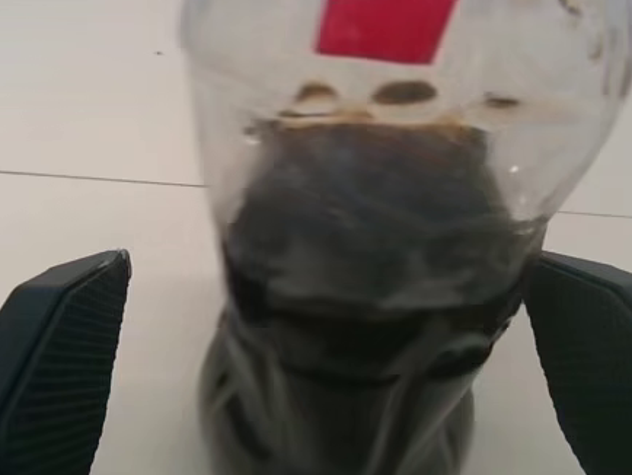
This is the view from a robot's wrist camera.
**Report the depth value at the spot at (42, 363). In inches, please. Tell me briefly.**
Seen from the camera, the spot at (42, 363) lies at a depth of 2.5 in.

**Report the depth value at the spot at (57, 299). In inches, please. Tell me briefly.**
Seen from the camera, the spot at (57, 299) lies at a depth of 2.9 in.

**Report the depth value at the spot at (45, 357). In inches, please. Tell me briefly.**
Seen from the camera, the spot at (45, 357) lies at a depth of 2.6 in.

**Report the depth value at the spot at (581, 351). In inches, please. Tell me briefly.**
Seen from the camera, the spot at (581, 351) lies at a depth of 3.3 in.

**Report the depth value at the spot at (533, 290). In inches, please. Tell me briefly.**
Seen from the camera, the spot at (533, 290) lies at a depth of 3.7 in.

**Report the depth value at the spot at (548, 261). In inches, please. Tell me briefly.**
Seen from the camera, the spot at (548, 261) lies at a depth of 3.7 in.

